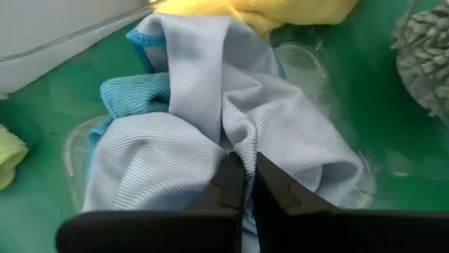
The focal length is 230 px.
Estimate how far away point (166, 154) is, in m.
0.105
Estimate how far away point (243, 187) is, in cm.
7.4
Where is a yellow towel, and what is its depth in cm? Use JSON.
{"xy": [265, 14], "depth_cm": 15.7}
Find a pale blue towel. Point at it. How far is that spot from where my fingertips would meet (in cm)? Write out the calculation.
Where the fingertips would meet: at (247, 166), depth: about 10.9 cm
Pale blue towel: at (239, 111), depth: about 11.3 cm
Forward = object depth - fingertip depth = 11.3 - 10.9 = 0.4 cm
Right of the fingertips: about -0.4 cm
Down from the fingertips: about -2.6 cm
Distance = sqrt(forward^2 + right^2 + down^2) = sqrt(0.4^2 + (-0.4)^2 + (-2.6)^2) = 2.7 cm
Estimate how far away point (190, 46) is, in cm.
12.2
